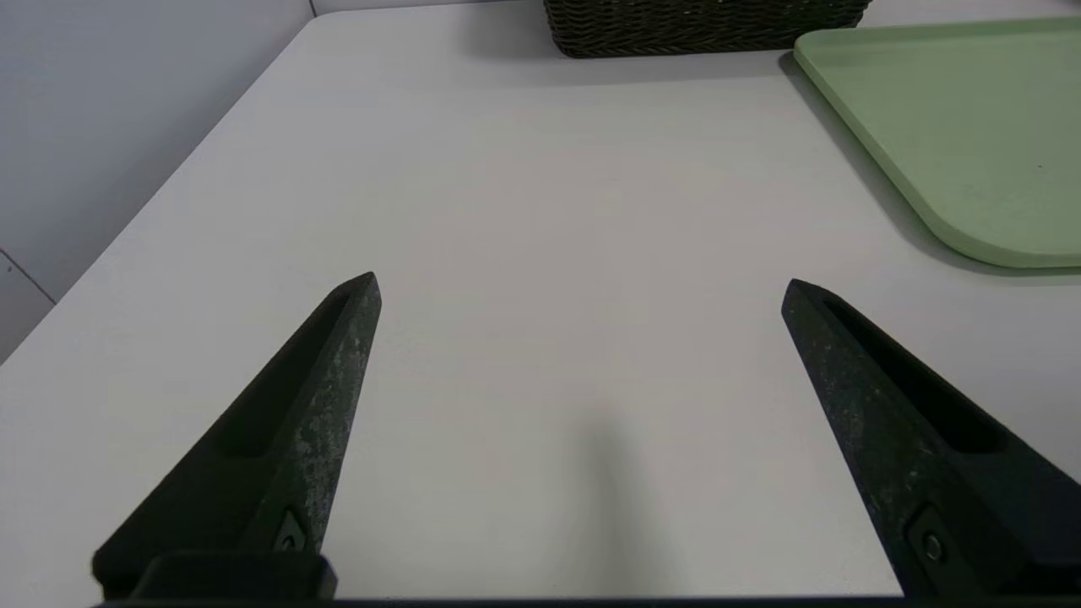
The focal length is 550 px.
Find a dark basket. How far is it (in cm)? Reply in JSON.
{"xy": [602, 28], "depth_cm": 40.7}
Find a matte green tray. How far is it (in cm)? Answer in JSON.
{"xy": [955, 95], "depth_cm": 34.8}
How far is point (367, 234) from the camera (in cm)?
28.6
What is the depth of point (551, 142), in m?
0.342
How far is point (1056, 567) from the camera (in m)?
0.061
